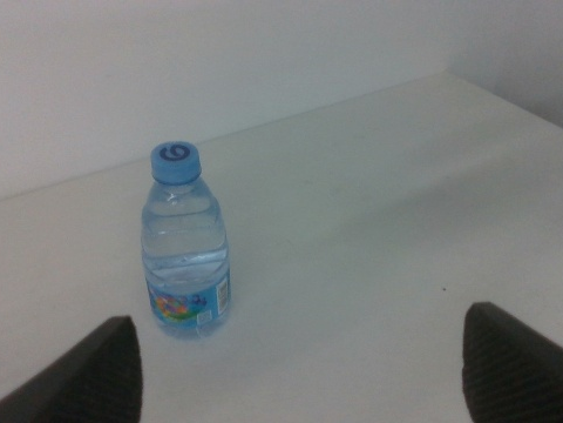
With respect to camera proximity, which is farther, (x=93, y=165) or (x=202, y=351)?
(x=93, y=165)

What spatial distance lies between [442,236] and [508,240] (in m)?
0.067

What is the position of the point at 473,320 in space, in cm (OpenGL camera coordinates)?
(4.1, -2.3, -11.2)

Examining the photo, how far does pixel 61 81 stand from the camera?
0.543 meters

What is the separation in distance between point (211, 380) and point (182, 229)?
0.125 metres

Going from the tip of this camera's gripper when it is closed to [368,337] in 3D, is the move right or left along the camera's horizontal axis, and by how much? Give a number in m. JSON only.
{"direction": "right", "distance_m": 0.068}

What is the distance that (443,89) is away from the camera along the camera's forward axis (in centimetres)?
87.4

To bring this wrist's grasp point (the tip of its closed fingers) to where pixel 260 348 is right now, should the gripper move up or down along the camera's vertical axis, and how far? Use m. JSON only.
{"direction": "down", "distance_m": 0.081}

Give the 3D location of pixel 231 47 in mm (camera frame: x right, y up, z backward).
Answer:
(-59, 193, -627)

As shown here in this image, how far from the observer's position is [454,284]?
501mm

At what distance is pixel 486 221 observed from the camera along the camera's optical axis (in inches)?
22.93

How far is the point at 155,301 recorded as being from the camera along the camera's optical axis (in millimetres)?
410

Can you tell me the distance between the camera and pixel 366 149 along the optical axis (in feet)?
2.330

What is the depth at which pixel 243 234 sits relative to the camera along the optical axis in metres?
0.560

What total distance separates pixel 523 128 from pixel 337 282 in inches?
17.21

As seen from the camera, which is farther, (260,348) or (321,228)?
(321,228)

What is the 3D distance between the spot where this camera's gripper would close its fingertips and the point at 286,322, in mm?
349

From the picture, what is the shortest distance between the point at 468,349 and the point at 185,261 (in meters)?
0.290

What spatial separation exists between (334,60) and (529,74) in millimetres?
397

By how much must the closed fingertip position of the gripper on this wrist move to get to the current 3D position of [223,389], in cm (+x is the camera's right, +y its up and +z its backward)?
(-5.0, -10.4, -28.6)

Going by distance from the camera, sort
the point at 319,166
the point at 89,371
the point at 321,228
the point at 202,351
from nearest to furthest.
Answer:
the point at 89,371
the point at 202,351
the point at 321,228
the point at 319,166

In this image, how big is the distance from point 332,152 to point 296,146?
50 mm

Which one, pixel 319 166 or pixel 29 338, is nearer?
pixel 29 338

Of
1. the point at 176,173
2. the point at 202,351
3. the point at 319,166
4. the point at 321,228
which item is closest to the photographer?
the point at 176,173

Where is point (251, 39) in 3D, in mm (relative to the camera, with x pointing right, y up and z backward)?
(-36, 205, -636)

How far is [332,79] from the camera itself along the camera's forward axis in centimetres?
73.6

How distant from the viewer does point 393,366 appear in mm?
424
